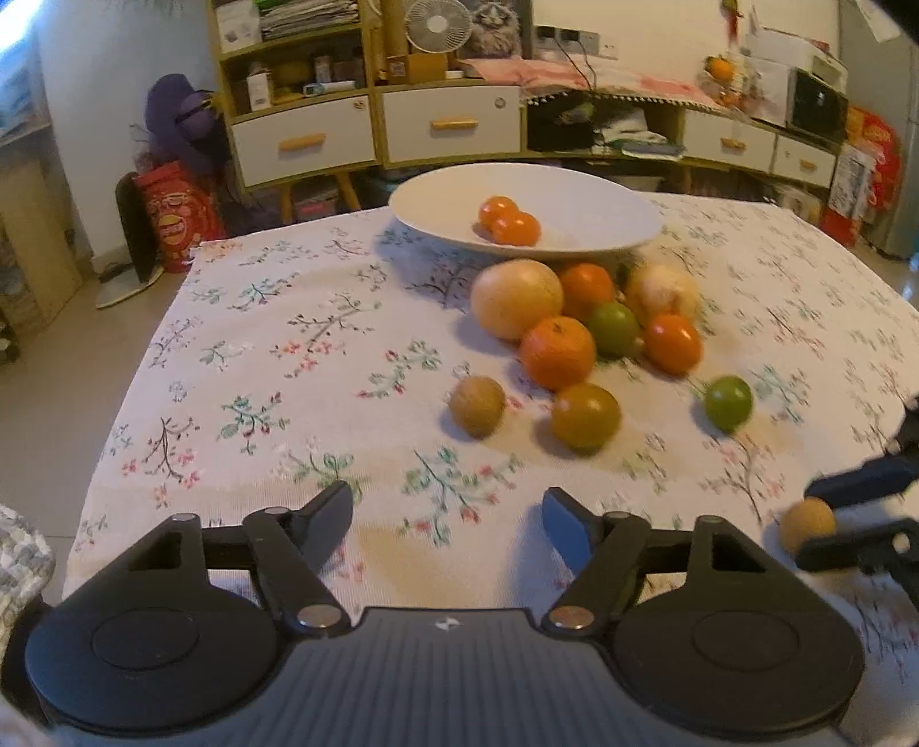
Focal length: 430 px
Q1. If my eyes are on the yellow-green fruit at pixel <477, 400> and I'm where the camera is, should I glance right or left to spot the green fruit at pixel <729, 397>?
A1. Right

Q2. After a horizontal flip of the picture, would the green fruit at pixel <729, 397> sit further to the left or right than the yellow-green fruit at pixel <477, 400>?
A2. Left

